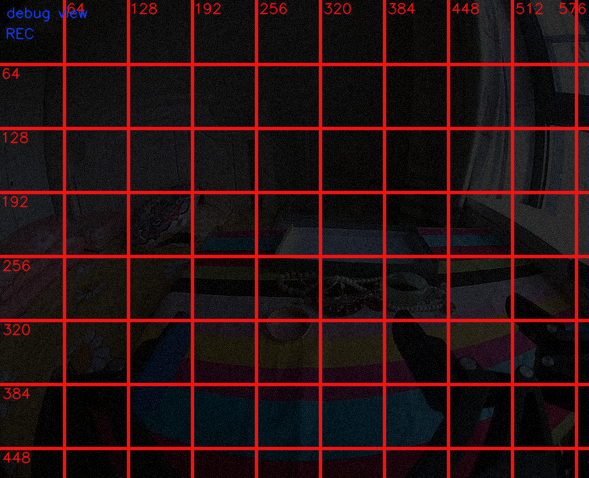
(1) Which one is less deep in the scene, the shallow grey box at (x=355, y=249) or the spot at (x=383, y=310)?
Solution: The spot at (x=383, y=310).
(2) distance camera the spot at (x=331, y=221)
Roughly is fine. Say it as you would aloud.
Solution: One hundred six centimetres.
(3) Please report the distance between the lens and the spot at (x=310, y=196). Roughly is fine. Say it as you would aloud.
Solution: One hundred sixteen centimetres.
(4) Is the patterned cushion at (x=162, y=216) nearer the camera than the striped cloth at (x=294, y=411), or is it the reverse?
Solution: The striped cloth.
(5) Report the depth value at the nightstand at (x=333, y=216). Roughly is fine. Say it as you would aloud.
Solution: One hundred eleven centimetres.
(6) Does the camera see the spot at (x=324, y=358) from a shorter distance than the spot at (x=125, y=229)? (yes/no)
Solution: Yes.
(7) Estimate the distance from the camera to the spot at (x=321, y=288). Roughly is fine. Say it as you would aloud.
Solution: Thirty-six centimetres.
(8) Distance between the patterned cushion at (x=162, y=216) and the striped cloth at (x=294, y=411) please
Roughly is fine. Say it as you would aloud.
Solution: Eighty-five centimetres.
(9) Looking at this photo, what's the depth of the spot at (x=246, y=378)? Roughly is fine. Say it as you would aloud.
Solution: Twenty-three centimetres.
